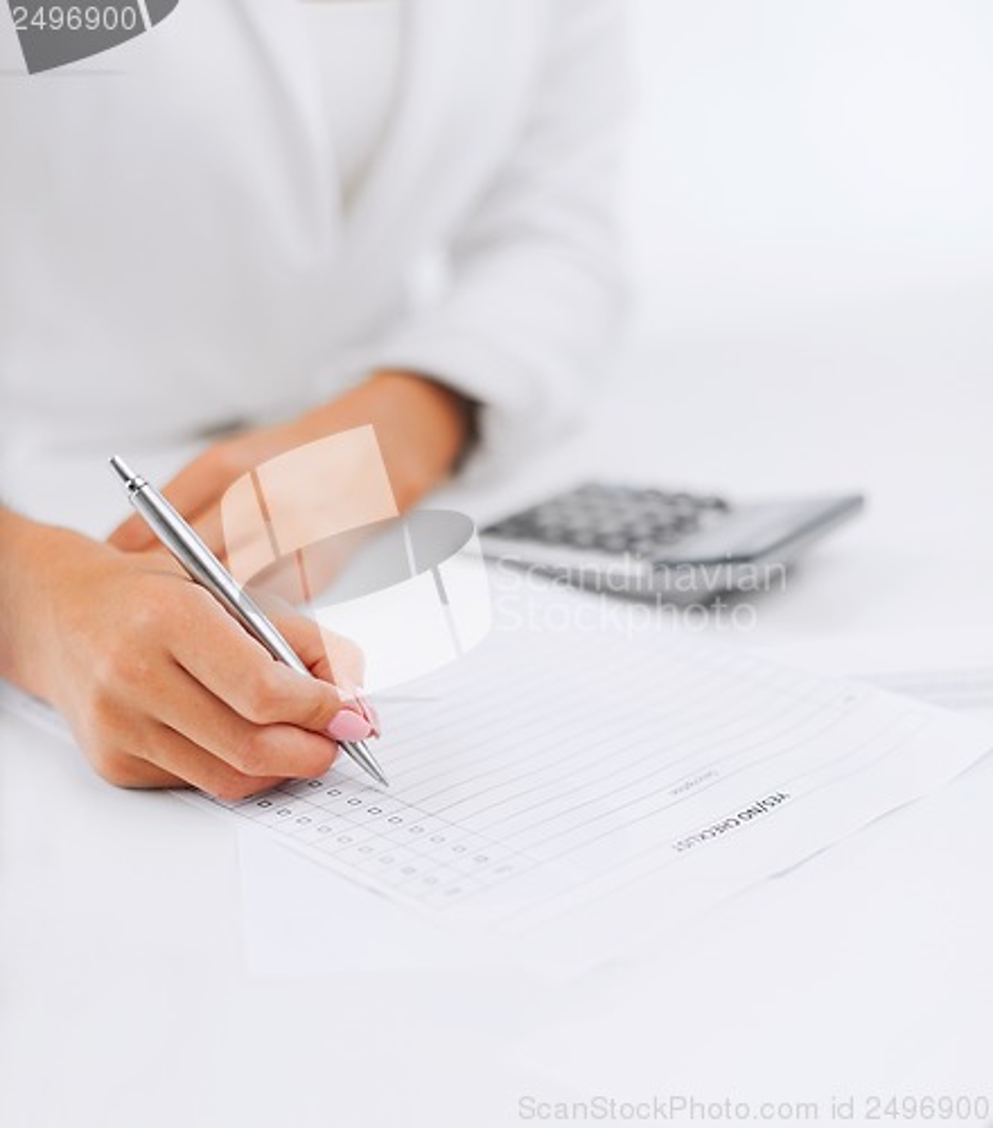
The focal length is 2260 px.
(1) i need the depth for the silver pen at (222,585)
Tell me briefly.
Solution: 76.4 cm, roughly.
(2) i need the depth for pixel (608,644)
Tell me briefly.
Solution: 86.4 cm, roughly.
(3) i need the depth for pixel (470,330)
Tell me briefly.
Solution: 107.9 cm, roughly.
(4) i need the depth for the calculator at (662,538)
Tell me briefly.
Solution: 93.0 cm, roughly.
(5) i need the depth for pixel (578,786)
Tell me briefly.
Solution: 76.2 cm, roughly.
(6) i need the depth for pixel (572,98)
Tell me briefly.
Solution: 120.5 cm, roughly.
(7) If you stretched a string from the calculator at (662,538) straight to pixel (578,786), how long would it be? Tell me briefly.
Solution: That's roughly 19.2 cm.
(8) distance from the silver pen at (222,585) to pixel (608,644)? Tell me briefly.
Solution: Just about 17.0 cm.
